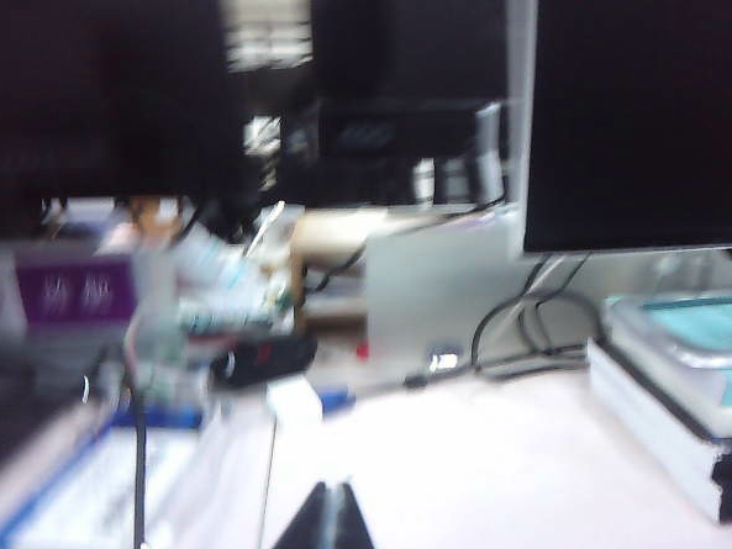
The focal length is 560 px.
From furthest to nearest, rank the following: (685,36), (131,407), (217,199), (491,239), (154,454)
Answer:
(217,199)
(491,239)
(131,407)
(154,454)
(685,36)

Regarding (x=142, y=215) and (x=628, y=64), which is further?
(x=142, y=215)

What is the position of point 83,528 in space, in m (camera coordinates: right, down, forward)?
(-0.183, 0.165, 0.371)

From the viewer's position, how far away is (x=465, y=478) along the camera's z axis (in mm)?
442

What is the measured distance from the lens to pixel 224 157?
64.0cm

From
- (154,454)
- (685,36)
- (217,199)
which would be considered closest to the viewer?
(685,36)

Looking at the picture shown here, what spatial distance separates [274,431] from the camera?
51.8 centimetres

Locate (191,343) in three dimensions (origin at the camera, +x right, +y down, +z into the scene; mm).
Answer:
(-191, 76, 625)

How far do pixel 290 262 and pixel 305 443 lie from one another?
0.761 ft

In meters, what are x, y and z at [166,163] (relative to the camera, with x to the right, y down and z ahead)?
(-0.222, -0.124, 0.635)

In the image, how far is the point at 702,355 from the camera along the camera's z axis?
41.9cm

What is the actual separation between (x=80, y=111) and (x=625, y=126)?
53.5 centimetres

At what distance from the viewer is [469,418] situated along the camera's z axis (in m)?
0.524

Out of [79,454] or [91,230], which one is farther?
[91,230]

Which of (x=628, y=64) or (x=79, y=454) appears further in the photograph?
(x=79, y=454)

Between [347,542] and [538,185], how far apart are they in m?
0.361

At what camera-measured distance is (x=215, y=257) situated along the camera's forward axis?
696mm

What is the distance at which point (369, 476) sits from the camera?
449 mm

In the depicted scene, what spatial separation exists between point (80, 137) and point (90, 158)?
2.3cm

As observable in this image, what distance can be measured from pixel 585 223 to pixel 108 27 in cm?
51.0

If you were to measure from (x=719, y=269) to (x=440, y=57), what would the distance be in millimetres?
490

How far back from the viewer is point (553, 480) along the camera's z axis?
434 millimetres

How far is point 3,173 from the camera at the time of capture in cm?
61.8
